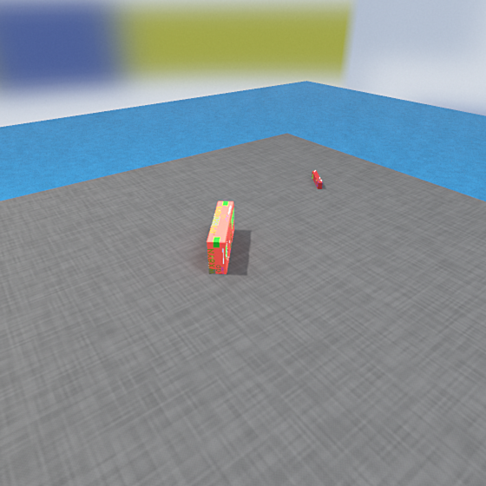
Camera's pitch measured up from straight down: 58°
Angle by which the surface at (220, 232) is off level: 0°
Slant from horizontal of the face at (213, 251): 90°
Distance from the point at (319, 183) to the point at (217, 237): 285 millimeters
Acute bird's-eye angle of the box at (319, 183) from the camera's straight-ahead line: 2°
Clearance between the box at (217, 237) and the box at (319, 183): 199 millimeters
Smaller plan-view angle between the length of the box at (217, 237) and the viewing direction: 4°
